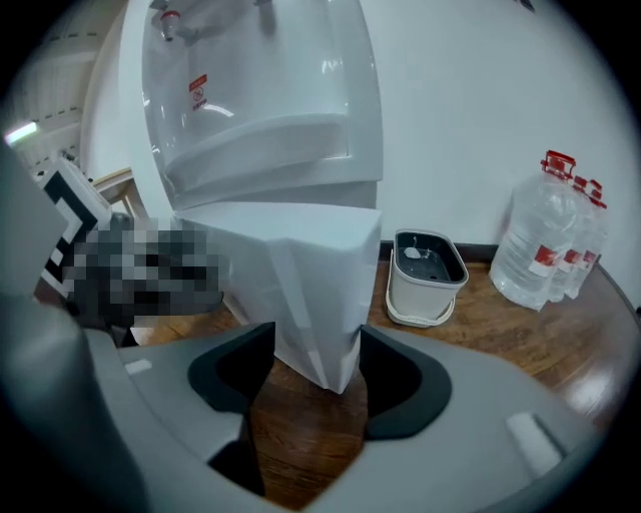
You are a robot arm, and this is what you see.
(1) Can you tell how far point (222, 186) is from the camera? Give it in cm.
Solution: It's 13 cm away.
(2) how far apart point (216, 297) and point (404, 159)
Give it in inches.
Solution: I'd say 22 in.
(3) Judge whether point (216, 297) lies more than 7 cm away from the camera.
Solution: yes
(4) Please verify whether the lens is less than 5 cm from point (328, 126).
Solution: no
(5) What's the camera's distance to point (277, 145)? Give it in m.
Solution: Looks like 0.10 m.
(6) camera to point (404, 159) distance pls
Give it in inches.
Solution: Estimated at 15 in.
